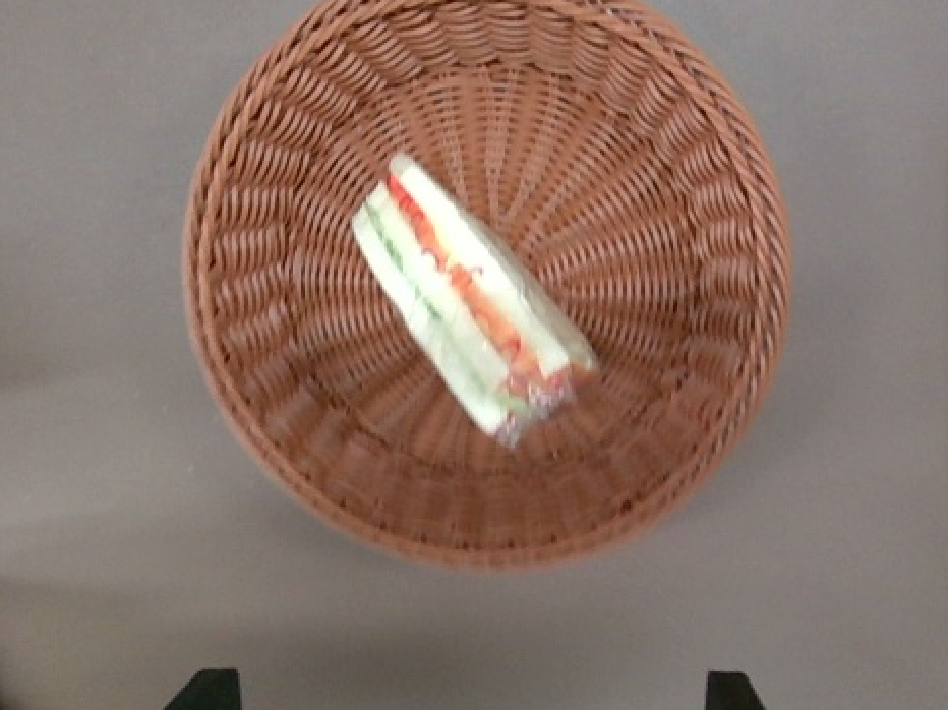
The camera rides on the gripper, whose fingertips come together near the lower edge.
gap fingertips the sandwich at 472,300 = 0.21 metres
